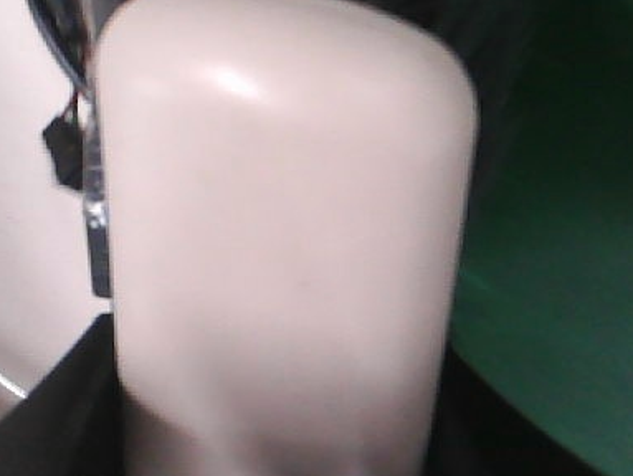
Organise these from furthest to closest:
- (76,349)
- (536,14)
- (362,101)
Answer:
(536,14) > (76,349) > (362,101)

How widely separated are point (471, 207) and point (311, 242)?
7.4 centimetres

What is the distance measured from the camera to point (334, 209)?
0.276 feet

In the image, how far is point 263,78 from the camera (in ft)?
0.258

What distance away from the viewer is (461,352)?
0.153 meters

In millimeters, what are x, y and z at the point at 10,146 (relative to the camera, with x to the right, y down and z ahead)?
(-75, -22, 196)

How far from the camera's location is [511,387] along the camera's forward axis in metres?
0.152

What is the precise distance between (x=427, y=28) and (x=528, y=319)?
5.4cm

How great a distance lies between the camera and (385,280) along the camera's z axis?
0.290ft

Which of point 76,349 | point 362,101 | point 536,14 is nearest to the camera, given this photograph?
point 362,101

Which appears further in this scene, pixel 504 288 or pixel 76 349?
pixel 504 288

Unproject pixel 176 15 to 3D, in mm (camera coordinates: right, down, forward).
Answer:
(-14, -23, 81)

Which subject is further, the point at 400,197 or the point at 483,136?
the point at 483,136

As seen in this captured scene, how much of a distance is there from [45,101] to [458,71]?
0.370 feet

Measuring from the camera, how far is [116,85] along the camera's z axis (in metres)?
0.084

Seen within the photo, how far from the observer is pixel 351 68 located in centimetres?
7.9

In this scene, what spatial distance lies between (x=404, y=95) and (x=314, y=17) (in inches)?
0.47

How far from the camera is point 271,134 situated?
80 millimetres

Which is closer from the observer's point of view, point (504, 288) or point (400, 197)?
point (400, 197)

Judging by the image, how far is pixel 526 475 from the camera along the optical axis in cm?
8.1

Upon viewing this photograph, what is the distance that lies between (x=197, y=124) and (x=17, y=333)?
0.142 meters

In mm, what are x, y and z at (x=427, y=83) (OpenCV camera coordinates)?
(11, -15, 80)
